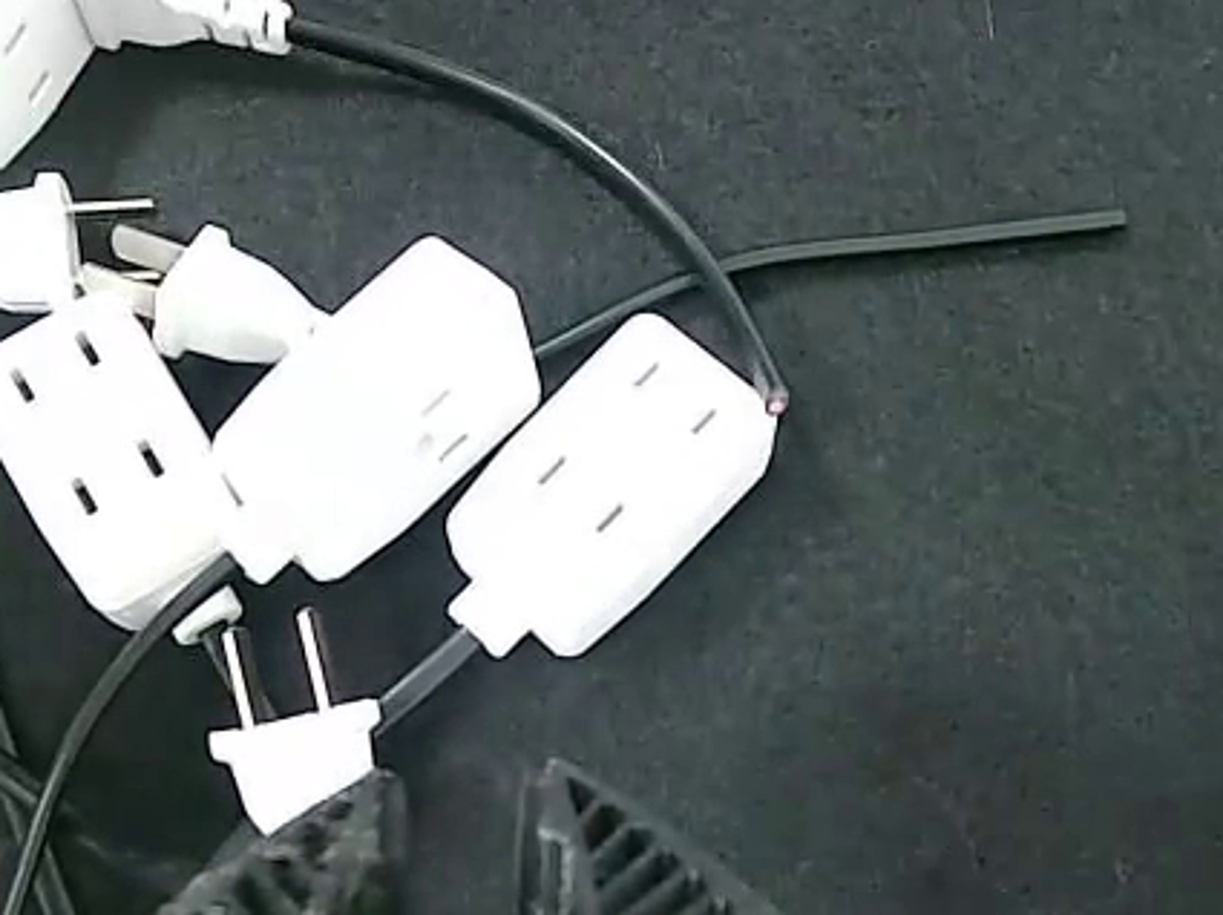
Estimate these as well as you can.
How much length does the three-socket block have? Roughly is fine. Tell me briefly.
around 2 inches
Give me the range from the camera to the loose two-prong plug. Roughly is fine. Answer in a sentence.
It's about 8 inches away.
0.8 inches: is the three-socket block wider than that? (Y/N)
Y
